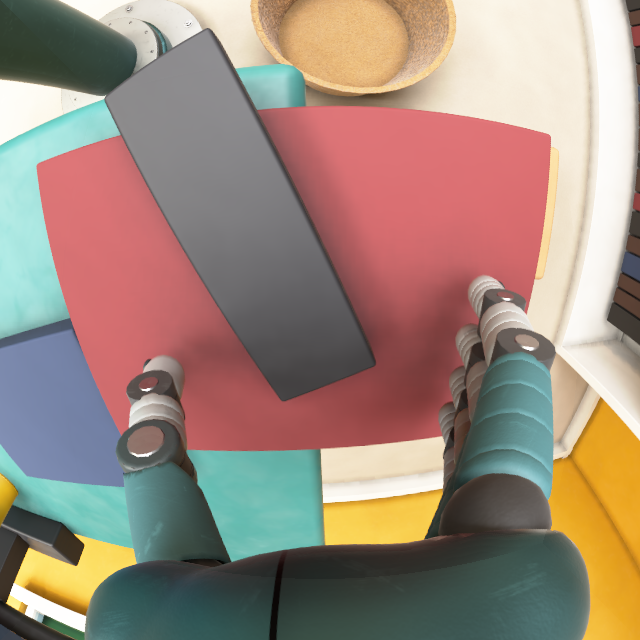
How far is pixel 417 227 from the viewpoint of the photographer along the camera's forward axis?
13.8 centimetres

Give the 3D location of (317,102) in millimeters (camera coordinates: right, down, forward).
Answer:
(-7, -573, 739)

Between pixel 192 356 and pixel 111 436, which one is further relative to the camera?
pixel 111 436

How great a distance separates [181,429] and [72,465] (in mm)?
242

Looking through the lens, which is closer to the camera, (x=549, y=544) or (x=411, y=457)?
(x=549, y=544)

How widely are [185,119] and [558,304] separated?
136.7 centimetres

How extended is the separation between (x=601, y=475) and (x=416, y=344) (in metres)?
1.91

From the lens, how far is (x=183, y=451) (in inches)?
3.65

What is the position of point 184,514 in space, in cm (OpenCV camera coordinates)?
(-3.4, 4.9, 6.8)

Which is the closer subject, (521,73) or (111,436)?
(111,436)

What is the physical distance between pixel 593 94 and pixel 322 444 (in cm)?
135.8

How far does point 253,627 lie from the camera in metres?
0.02

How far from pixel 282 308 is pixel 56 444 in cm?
26.3

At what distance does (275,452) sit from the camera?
25.3cm

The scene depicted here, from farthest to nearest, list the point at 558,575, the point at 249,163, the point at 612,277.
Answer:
the point at 612,277, the point at 249,163, the point at 558,575

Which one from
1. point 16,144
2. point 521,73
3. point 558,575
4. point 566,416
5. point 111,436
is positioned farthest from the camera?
point 566,416

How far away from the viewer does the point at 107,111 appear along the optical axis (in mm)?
133

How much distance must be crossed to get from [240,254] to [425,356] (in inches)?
4.29

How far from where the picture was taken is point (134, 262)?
5.43 inches

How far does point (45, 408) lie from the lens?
0.20 metres

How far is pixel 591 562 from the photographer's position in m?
0.84

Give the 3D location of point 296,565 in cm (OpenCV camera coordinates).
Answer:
(-0.3, 2.8, 3.1)

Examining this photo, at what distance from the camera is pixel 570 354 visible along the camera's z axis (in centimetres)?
103.0
